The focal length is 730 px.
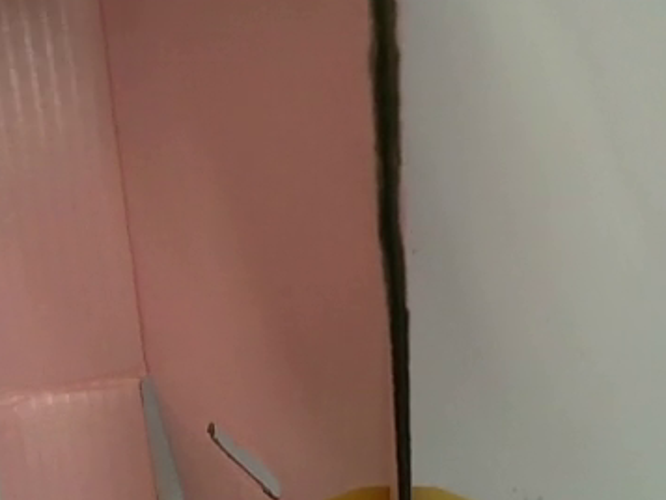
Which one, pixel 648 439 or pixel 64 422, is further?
pixel 648 439

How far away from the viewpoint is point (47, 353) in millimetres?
189

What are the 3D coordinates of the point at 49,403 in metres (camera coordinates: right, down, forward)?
(-0.071, 0.039, 0.189)

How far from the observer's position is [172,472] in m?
0.20

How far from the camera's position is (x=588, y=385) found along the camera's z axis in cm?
30.0

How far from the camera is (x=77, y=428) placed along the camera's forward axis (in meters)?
0.19

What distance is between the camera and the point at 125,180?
18.7 cm

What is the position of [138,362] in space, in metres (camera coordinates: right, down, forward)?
(-0.051, 0.030, 0.198)

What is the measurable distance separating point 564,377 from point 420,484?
84mm

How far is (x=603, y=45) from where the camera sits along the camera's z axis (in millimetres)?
337

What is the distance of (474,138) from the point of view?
28.3 cm

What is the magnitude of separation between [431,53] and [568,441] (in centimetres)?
16.4

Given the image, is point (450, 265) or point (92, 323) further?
point (450, 265)

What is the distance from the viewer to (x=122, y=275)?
0.19 meters

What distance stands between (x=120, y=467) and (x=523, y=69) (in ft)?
0.72
